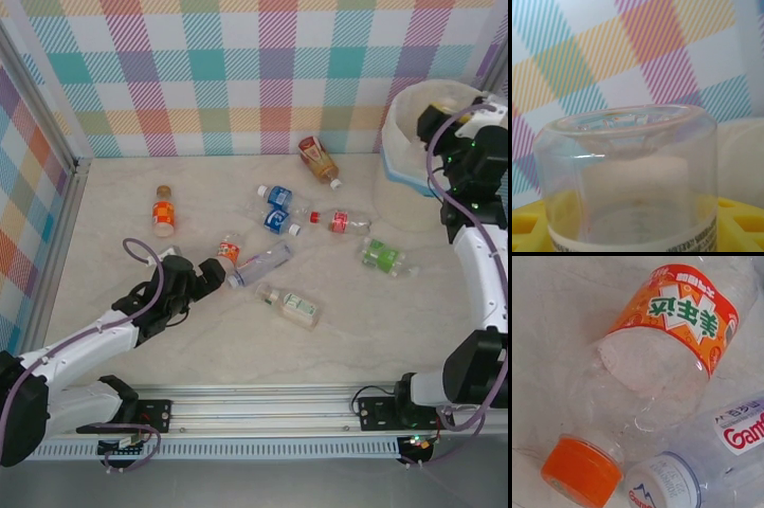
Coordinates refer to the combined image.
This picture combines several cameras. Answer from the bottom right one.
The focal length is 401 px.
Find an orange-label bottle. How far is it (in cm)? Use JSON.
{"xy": [670, 325], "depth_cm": 16.7}
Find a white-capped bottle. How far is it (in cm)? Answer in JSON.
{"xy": [757, 442], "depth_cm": 19.2}
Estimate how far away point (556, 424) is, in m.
0.192
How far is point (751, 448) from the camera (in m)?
0.188
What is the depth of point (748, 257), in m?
0.213
